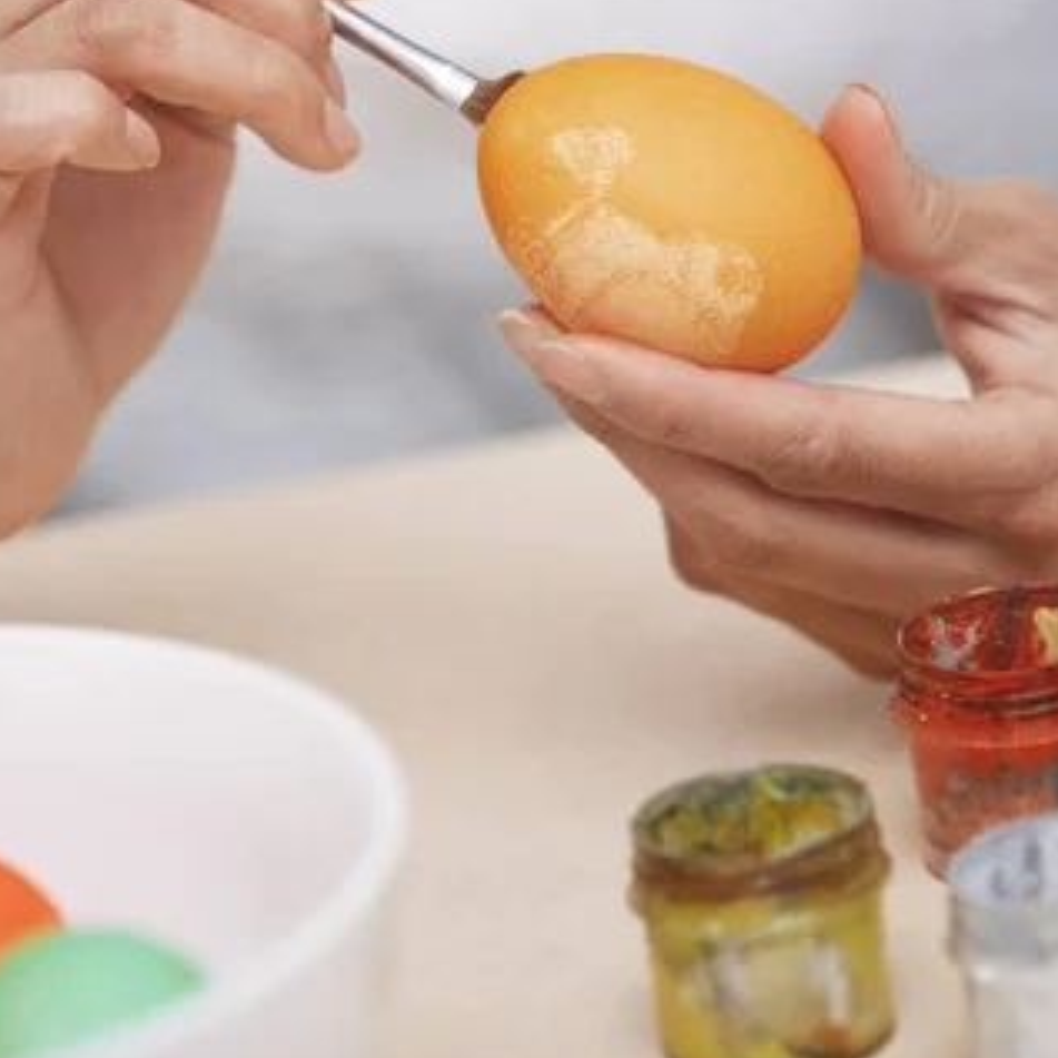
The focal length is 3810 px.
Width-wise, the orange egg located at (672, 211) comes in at 4 centimetres.
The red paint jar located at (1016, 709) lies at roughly 54 centimetres from the camera.
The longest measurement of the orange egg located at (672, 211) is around 6 centimetres.
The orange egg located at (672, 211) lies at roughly 58 centimetres from the camera.
